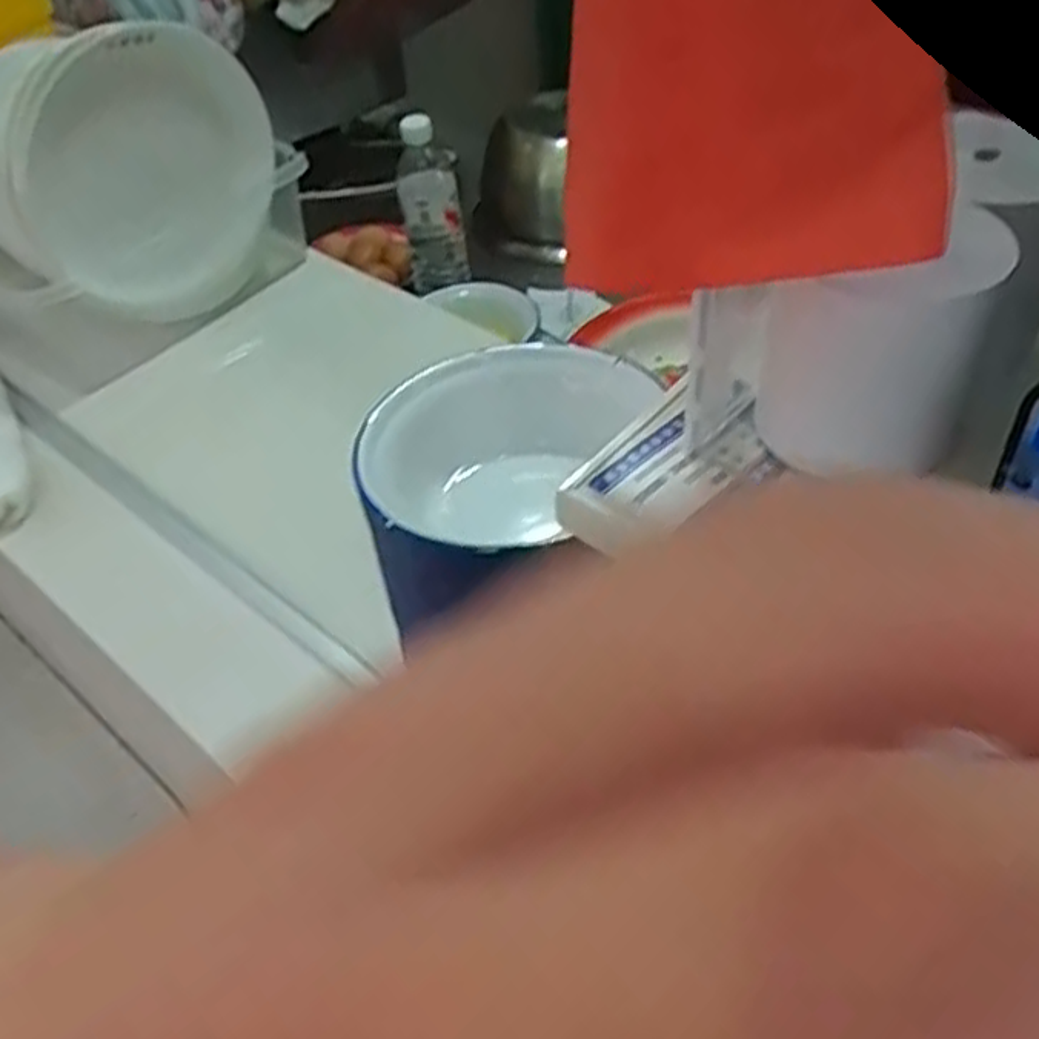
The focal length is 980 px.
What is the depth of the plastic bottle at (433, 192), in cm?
110.5
